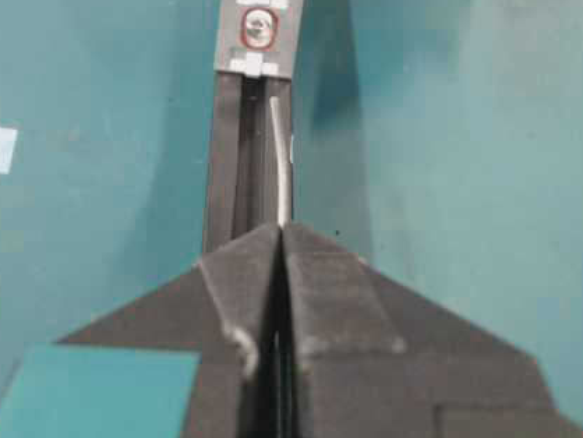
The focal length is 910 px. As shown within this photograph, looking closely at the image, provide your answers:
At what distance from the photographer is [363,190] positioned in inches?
10.34

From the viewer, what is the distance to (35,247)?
0.231 m

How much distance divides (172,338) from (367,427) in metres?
0.027

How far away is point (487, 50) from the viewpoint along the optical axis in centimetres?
31.7

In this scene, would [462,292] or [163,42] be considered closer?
[462,292]

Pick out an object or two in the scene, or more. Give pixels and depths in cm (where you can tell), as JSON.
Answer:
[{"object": "metal fitting", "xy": [260, 25], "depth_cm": 22.0}, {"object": "wire", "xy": [281, 172]}]

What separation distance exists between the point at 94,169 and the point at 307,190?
60mm

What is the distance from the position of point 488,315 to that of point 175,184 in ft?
0.303

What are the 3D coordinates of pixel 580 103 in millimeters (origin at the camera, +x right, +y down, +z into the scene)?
(97, -39, 305)

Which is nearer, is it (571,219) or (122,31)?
(571,219)

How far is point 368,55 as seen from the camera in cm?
30.6

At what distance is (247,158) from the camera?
0.217m

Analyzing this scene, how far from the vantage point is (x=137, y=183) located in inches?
9.89

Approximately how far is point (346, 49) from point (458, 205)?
0.075 metres

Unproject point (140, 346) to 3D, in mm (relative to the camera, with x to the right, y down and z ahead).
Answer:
(-16, 14, 96)

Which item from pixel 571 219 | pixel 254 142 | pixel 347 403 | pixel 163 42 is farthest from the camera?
pixel 163 42

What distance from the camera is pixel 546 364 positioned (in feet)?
0.756

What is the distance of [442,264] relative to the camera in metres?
0.248
